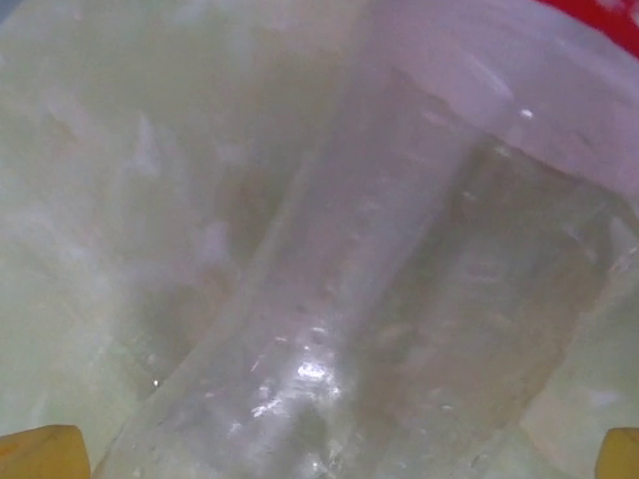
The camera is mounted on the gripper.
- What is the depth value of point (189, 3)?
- 4.8 inches
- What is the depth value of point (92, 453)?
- 5.1 inches
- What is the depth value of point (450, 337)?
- 4.4 inches
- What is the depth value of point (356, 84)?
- 4.6 inches
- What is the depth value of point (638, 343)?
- 4.5 inches
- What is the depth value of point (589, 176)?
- 4.2 inches
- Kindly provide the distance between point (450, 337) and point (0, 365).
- 4.4 inches
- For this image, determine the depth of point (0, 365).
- 5.2 inches
